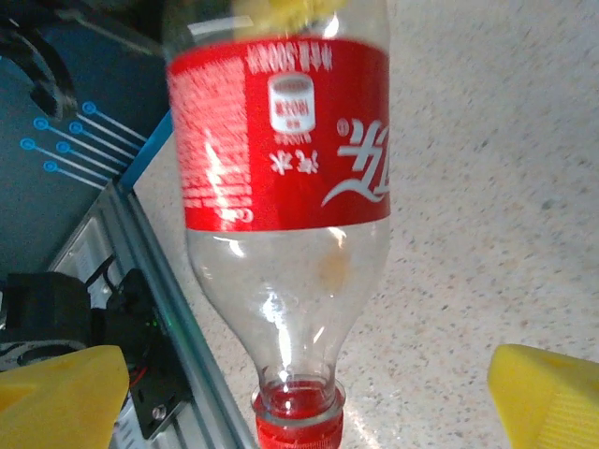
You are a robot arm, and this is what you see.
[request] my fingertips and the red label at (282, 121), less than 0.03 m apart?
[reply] no
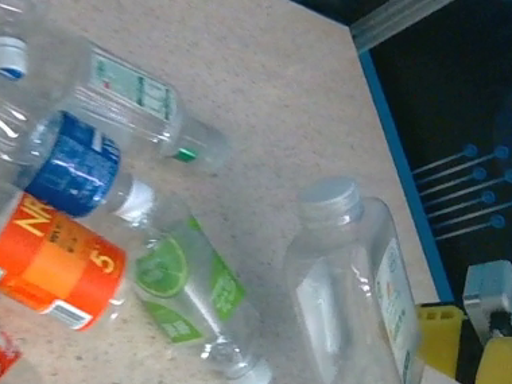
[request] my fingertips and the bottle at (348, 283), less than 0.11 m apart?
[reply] no
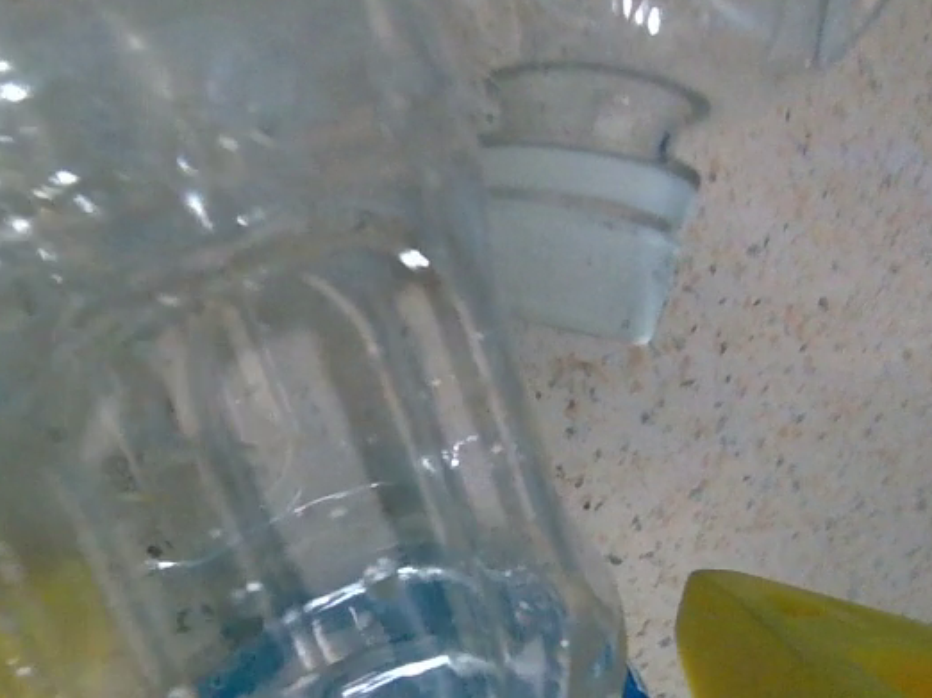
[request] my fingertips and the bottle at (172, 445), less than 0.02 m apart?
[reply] no
